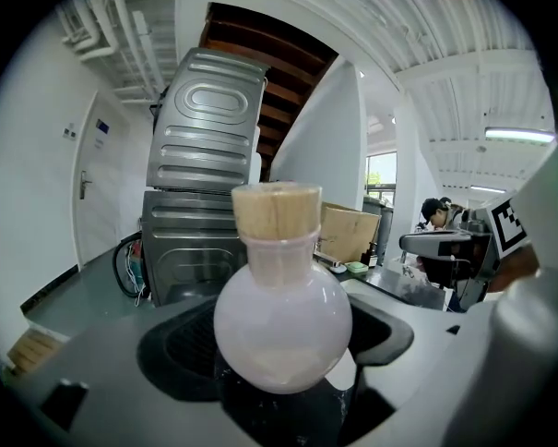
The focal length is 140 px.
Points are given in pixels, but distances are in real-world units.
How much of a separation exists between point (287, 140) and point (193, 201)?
1885mm

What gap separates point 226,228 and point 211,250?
13.1cm

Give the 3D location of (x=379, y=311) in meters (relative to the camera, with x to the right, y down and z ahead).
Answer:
(0.061, 0.054, 0.065)

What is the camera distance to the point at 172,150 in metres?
0.481

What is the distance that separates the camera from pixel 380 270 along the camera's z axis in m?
0.650

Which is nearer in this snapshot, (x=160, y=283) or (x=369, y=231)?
(x=160, y=283)

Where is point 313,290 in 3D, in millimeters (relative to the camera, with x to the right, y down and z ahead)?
(19, 37, 72)

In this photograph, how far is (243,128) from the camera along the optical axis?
0.607m

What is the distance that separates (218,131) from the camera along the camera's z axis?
55.6cm

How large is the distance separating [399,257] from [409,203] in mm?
640

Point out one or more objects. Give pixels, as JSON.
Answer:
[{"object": "pale pink round-bellied bottle", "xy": [281, 327]}]

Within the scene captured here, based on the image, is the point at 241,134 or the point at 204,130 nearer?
the point at 204,130

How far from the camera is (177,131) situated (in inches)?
18.66

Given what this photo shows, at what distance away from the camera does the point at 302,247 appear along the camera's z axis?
0.064m

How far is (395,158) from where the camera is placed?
389.5 centimetres

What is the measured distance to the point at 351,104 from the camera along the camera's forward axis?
95.2 cm

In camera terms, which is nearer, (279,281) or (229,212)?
(279,281)

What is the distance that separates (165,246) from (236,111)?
0.726m
